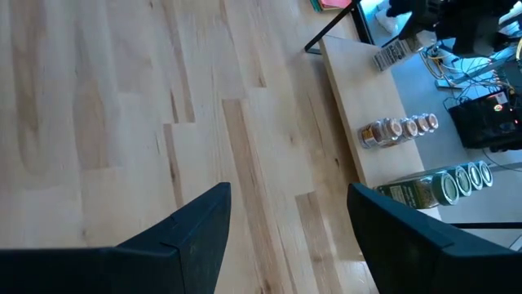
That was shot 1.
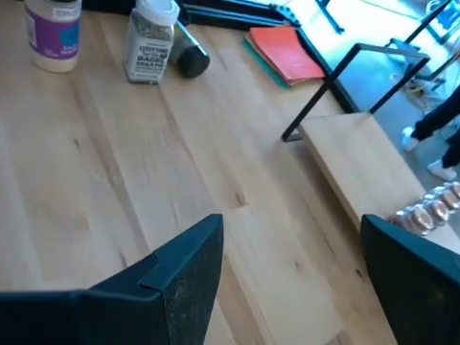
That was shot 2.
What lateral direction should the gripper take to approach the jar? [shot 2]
left
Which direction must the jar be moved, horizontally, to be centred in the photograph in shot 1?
left
